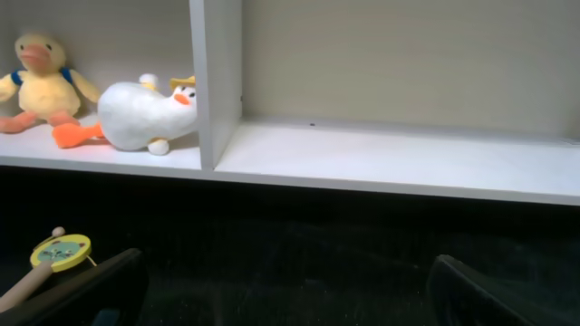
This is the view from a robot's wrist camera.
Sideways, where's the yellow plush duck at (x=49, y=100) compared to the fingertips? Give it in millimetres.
313 to the left
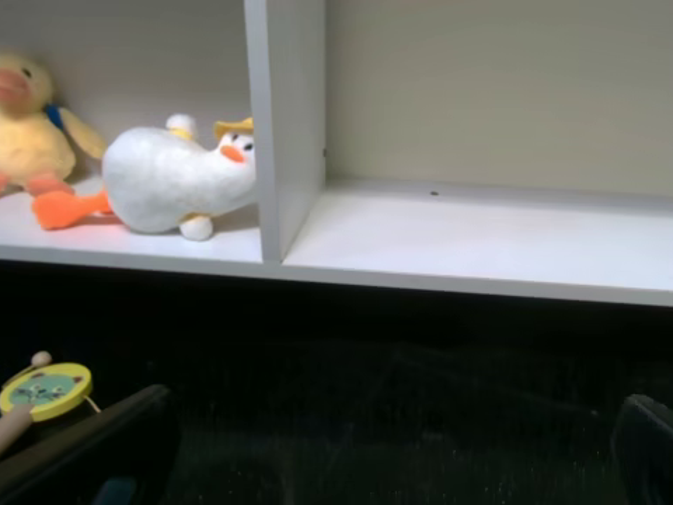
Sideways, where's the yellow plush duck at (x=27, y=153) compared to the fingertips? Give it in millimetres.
313 to the left
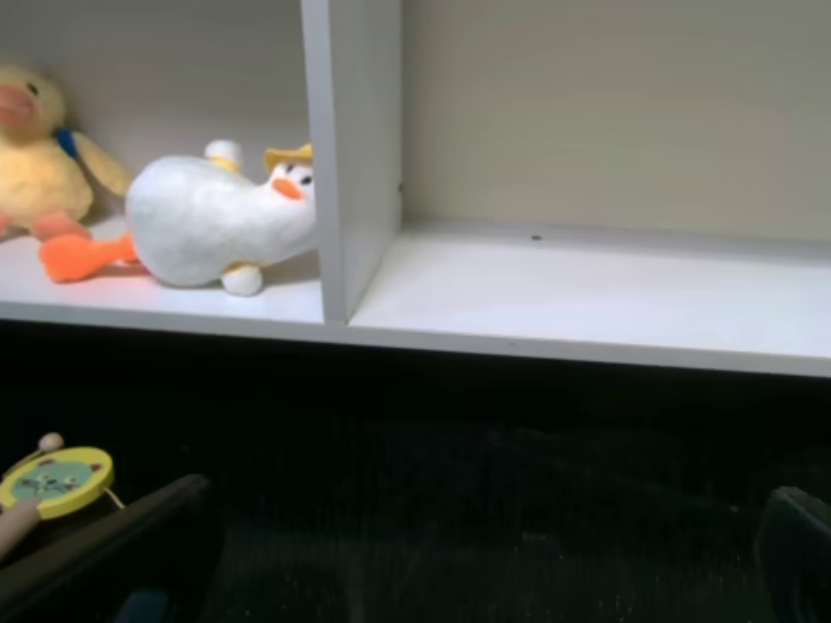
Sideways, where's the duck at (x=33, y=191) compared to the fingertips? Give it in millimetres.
313 to the left
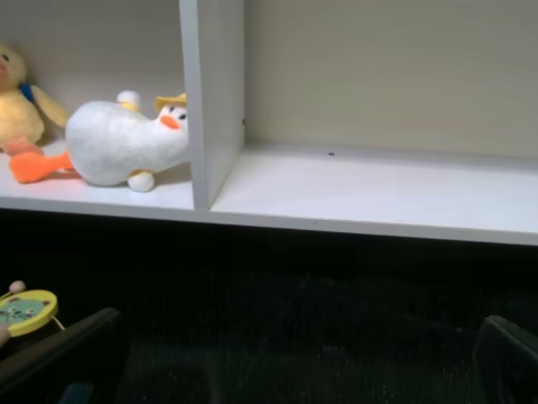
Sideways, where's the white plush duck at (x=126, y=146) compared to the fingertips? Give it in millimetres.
155 to the left
